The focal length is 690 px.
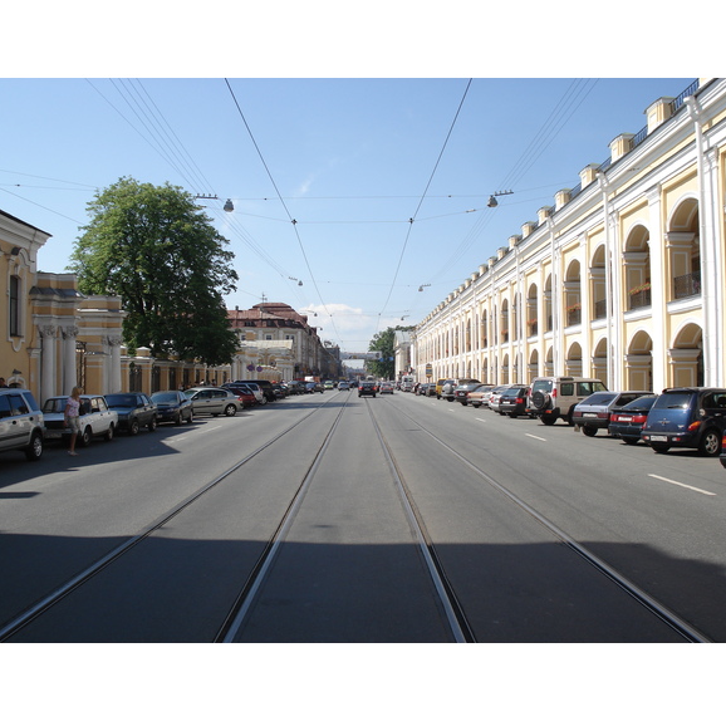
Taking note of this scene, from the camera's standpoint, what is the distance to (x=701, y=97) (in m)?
21.7

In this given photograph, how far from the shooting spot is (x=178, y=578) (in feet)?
20.3

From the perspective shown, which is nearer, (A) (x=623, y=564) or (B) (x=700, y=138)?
(A) (x=623, y=564)

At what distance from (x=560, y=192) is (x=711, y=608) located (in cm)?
3505

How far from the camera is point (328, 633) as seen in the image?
4.86m

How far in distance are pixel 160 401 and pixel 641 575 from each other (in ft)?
80.7

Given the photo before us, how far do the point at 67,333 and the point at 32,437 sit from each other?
14.2 m

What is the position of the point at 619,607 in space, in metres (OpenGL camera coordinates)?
(2.01, -1.91, -5.39)

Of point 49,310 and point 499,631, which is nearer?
point 499,631

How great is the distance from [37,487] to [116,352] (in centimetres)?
2467

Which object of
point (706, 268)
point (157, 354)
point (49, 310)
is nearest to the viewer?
point (706, 268)

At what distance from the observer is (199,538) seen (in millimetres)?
7810

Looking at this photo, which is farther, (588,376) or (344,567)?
(588,376)

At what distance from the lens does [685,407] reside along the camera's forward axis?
51.5ft

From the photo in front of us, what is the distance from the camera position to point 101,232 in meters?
40.2

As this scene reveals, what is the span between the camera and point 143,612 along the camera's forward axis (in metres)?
5.33

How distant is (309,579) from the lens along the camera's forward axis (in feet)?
20.2

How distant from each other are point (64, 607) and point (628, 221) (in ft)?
92.5

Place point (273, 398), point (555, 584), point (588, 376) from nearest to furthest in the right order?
1. point (555, 584)
2. point (588, 376)
3. point (273, 398)

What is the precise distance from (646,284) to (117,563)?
26370 mm

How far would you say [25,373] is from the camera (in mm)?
26958

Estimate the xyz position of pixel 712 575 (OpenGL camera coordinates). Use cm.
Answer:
(314, -191, -618)

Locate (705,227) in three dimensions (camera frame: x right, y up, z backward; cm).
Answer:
(1092, 431, -2191)
